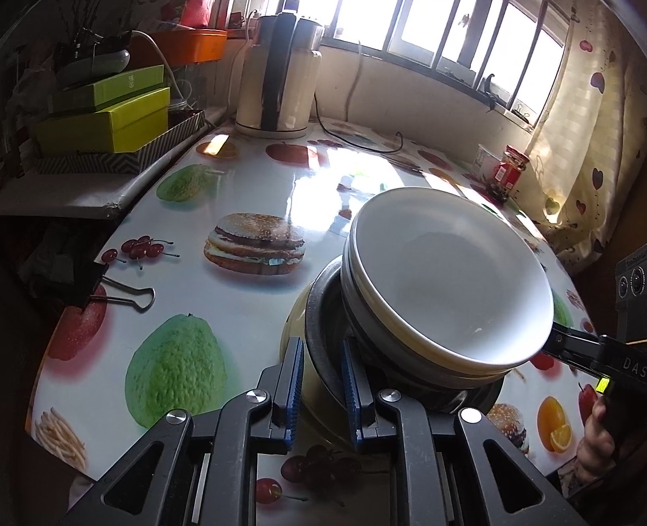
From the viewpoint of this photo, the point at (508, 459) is 1.6 inches away.
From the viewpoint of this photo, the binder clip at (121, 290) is 6.8 inches away.
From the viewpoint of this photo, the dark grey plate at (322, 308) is 5.1 inches away.
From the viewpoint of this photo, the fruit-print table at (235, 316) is 7.4 inches away.
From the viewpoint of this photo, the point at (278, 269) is 9.0 inches away.
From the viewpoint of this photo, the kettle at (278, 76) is 12.1 inches away.
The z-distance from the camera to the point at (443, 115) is 23.8 inches.
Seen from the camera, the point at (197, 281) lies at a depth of 7.9 inches.
